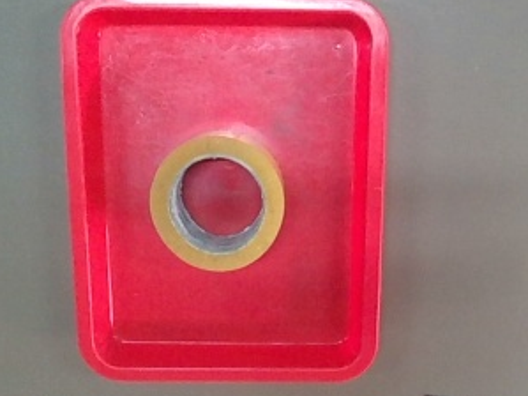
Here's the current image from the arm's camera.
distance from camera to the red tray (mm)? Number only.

589

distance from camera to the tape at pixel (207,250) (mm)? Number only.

571

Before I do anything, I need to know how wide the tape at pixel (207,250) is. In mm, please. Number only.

108

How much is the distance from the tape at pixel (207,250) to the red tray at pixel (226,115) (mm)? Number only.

116

